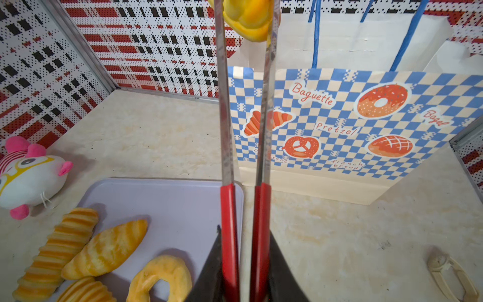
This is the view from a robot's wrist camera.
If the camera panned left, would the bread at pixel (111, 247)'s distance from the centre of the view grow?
No

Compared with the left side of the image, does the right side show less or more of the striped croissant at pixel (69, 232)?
Less

